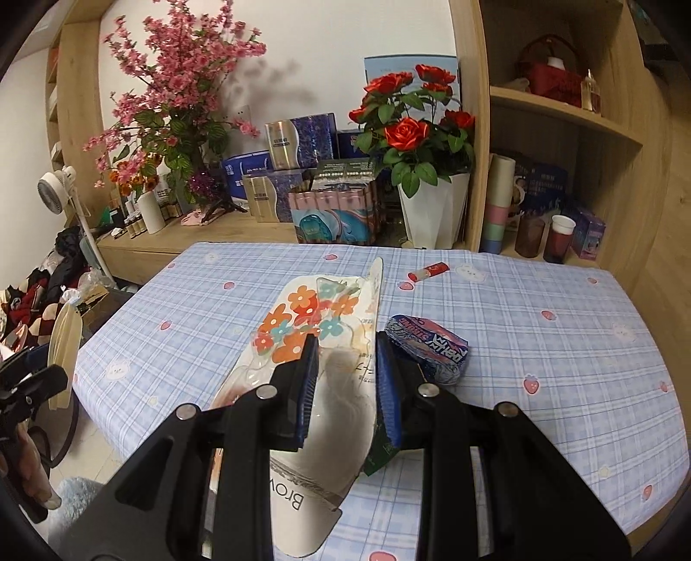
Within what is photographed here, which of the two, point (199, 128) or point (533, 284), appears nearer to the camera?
point (533, 284)

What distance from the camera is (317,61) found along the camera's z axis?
686 millimetres

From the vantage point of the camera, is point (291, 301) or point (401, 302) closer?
point (291, 301)

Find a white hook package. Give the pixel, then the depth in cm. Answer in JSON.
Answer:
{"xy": [337, 403], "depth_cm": 11.9}

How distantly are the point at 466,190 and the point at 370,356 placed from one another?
51.9 cm

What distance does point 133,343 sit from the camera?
38.9 centimetres

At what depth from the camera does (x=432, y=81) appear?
0.399 meters

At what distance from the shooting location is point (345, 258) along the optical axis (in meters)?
0.569

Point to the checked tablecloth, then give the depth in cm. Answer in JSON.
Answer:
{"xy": [540, 345], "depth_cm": 31.5}

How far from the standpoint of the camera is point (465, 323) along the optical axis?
0.380m

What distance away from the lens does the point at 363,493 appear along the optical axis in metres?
0.199

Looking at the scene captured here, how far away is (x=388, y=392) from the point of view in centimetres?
8.7

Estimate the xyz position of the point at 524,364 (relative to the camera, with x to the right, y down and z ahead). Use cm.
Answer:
(25.0, 12.2, 29.7)

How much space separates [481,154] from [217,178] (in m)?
0.942

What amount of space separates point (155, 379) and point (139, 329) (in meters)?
0.170

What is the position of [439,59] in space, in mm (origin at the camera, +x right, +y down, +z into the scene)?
(259, -604, 522)

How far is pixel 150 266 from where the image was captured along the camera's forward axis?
95.6 centimetres

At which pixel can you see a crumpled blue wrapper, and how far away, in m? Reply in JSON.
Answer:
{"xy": [428, 350], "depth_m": 0.311}

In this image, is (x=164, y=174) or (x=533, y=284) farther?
(x=164, y=174)

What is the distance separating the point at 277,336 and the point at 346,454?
9.3 centimetres
